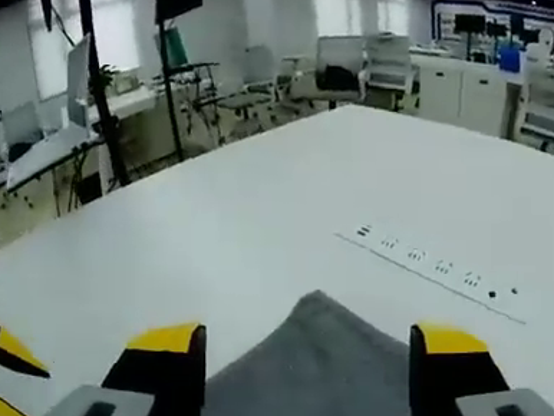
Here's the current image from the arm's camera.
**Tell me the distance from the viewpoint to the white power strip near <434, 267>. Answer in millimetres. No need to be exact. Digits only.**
340

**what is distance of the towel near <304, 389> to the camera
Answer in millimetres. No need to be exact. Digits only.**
235

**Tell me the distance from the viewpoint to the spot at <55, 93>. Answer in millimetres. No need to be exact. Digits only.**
3194

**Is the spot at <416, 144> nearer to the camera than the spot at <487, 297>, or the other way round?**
spot at <487, 297>

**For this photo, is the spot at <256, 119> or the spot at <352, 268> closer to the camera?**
spot at <352, 268>

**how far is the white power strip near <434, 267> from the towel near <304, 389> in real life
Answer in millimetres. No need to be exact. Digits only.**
219

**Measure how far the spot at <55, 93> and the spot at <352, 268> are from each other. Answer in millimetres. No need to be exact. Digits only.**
4579

